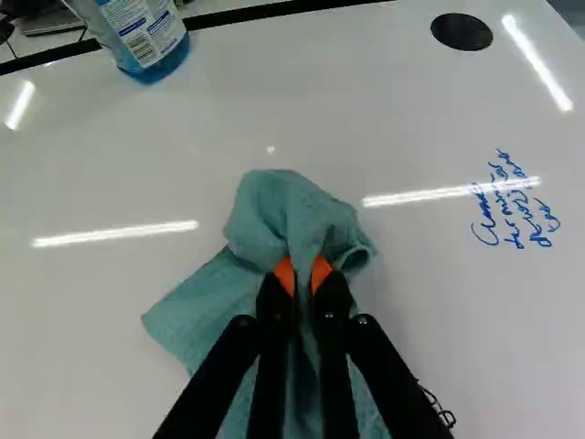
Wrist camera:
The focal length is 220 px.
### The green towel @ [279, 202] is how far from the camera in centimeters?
16.0

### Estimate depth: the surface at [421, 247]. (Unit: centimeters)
21.5

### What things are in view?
Cloth, bottle, gripper, white surface, blue handwriting

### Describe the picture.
A black gripper with orange tips pinches a teal cloth on a shiny white surface, with a bottle of blue liquid at the top and blue handwriting on the right.

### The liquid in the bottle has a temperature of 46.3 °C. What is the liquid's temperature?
46.3 °C

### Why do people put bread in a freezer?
Freezing bread keeps it from going mouldy or stale quickly.

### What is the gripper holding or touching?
A teal cloth

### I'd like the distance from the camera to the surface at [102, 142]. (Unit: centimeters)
27.8

